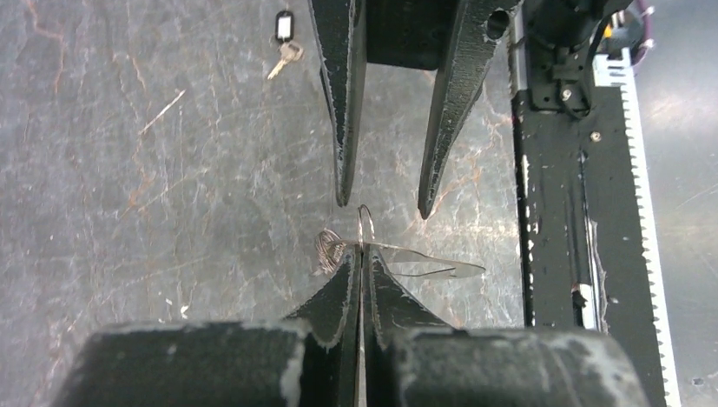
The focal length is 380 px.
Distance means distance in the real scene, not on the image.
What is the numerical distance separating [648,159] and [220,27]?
1.642 feet

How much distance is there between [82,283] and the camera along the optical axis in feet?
1.248

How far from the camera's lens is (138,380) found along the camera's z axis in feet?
0.101

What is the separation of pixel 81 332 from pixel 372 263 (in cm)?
38.5

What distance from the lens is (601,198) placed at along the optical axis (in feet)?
1.232

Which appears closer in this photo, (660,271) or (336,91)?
(336,91)

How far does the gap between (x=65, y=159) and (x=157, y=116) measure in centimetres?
10.8

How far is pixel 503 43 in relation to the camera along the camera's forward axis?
43.1 centimetres

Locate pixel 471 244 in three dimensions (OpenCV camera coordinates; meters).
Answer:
(0.113, 0.041, 0.372)

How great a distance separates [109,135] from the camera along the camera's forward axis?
16.55 inches

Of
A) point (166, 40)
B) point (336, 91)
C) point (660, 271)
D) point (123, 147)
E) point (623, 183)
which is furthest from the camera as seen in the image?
point (166, 40)

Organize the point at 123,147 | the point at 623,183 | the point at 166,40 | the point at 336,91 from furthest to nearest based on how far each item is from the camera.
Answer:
the point at 166,40 > the point at 123,147 > the point at 623,183 > the point at 336,91

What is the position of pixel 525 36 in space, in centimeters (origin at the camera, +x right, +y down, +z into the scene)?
(18.9, -18.9, 42.0)

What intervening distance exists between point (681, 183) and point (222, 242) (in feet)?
1.558

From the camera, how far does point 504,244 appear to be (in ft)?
1.217

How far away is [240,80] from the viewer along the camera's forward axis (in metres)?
0.430

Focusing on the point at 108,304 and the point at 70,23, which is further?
the point at 70,23

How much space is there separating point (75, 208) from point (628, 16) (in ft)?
2.139

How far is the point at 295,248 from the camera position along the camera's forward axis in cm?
38.0

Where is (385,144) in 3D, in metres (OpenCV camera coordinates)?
(0.028, -0.063, 0.403)

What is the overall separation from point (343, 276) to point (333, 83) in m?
0.074

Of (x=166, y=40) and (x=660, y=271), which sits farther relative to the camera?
(x=166, y=40)

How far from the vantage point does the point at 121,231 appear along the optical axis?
392mm
